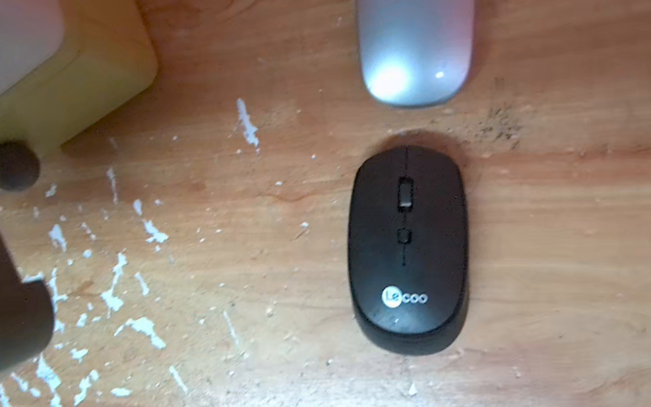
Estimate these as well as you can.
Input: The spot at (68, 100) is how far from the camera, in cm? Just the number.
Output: 24.5
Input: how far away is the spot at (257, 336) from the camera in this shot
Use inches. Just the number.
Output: 10.4
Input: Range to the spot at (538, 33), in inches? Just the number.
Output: 8.7
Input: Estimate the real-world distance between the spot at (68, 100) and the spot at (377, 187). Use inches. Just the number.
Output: 7.0
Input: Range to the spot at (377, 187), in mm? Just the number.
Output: 225
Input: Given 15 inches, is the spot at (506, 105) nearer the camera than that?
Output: yes
